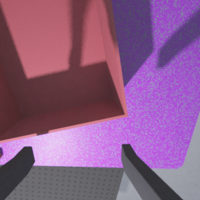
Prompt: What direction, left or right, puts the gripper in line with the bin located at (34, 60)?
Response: left

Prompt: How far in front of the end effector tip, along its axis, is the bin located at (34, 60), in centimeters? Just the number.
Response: 10.4

